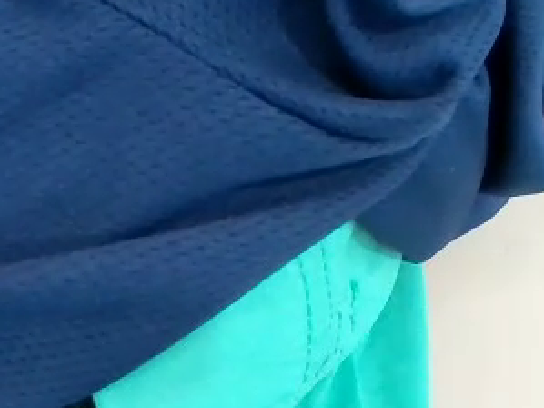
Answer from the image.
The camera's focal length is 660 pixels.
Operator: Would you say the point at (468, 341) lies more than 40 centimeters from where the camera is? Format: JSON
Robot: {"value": false}
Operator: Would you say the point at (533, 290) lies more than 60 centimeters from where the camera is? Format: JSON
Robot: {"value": false}
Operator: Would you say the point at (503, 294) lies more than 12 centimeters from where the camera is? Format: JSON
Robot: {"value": true}
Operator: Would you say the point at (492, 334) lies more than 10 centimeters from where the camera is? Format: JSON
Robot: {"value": true}
